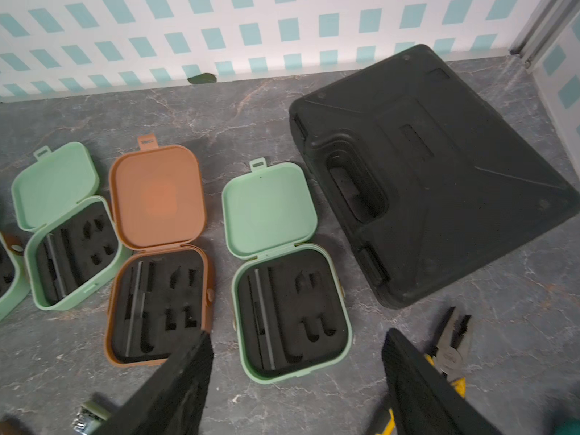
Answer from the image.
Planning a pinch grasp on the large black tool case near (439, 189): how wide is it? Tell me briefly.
Just about 0.190 m.
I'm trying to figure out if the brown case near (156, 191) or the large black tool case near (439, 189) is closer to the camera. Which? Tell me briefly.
The large black tool case is in front.
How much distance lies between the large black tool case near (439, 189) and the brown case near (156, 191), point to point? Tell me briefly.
~0.303 m
